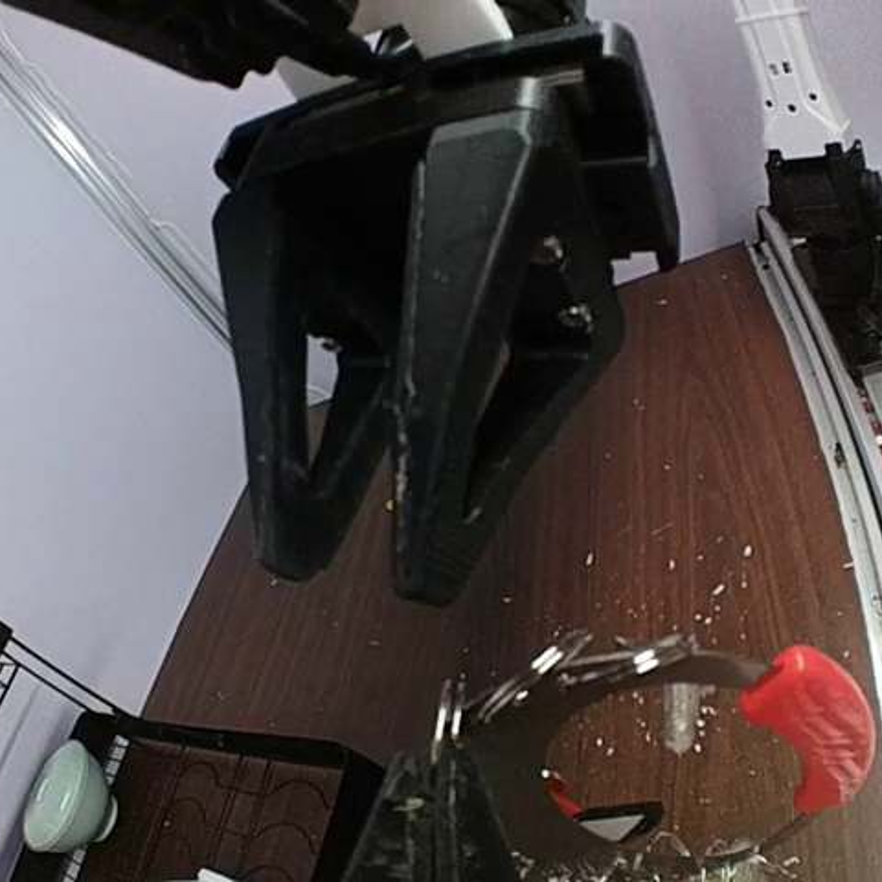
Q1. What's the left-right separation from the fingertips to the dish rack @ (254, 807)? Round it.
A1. left by 14 cm

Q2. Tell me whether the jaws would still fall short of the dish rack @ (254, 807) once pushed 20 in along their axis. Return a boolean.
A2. false

